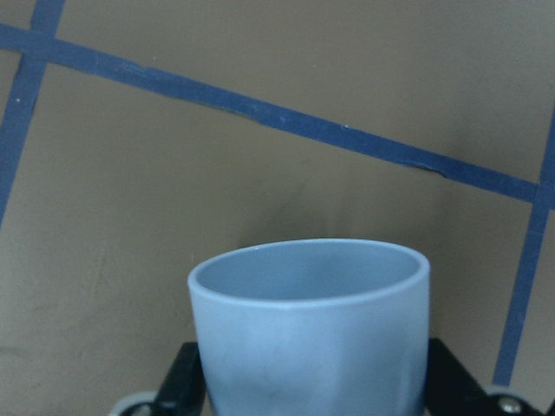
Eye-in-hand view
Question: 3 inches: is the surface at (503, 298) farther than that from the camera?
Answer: yes

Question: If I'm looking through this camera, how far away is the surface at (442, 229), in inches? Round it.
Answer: 7 inches

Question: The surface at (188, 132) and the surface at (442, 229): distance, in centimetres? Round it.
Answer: 12 centimetres

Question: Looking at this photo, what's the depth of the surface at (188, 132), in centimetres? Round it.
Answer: 17 centimetres

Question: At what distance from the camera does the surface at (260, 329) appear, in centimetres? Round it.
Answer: 11 centimetres

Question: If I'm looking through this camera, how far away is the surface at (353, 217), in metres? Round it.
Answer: 0.18 metres

